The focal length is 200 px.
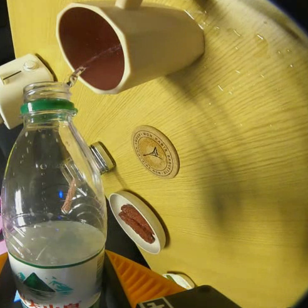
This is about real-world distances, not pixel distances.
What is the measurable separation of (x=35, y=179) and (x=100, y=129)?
0.334 meters

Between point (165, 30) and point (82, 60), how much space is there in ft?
0.221

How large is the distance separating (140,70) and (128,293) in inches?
5.24

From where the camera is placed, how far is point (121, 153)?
0.397 meters

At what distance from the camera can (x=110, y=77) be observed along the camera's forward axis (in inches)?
5.09

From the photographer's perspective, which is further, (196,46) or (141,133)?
(141,133)

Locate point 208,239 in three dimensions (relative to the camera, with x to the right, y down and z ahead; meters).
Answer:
(0.102, 0.149, 0.305)

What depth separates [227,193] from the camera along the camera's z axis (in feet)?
0.775

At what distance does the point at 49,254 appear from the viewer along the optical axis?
79 mm

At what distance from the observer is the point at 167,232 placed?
1.347 ft

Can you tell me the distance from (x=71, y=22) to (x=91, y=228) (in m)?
0.146

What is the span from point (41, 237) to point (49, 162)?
44mm

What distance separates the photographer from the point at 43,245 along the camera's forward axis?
0.261 feet

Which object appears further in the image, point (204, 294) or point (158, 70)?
point (158, 70)

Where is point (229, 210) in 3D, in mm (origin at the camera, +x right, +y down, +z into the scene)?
(104, 75, 244)

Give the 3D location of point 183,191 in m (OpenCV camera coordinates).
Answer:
(0.048, 0.062, 0.307)

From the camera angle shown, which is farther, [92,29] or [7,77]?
[7,77]

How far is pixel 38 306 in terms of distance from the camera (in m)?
0.074

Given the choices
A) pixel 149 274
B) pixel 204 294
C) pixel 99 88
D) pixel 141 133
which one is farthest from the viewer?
pixel 141 133

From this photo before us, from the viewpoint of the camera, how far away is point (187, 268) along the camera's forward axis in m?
0.407

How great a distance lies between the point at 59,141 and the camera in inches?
3.72

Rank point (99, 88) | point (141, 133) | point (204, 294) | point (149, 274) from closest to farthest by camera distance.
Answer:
point (204, 294), point (149, 274), point (99, 88), point (141, 133)

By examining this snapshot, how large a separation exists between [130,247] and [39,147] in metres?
0.683
